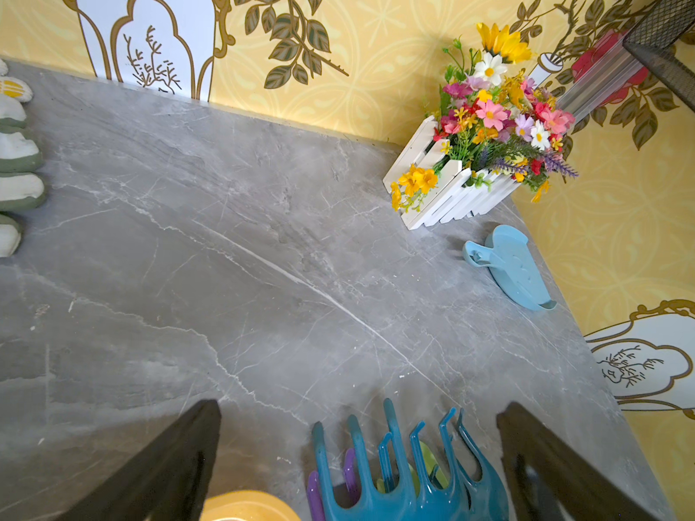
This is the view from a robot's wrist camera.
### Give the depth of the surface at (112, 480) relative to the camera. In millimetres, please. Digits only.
64

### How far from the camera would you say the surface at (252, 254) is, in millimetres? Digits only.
309

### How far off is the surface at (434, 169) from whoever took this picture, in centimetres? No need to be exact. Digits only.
36

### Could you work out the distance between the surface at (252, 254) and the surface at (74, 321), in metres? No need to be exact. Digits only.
0.14

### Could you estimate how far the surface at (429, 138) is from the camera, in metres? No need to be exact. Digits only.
0.36

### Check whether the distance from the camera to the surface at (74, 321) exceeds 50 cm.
no

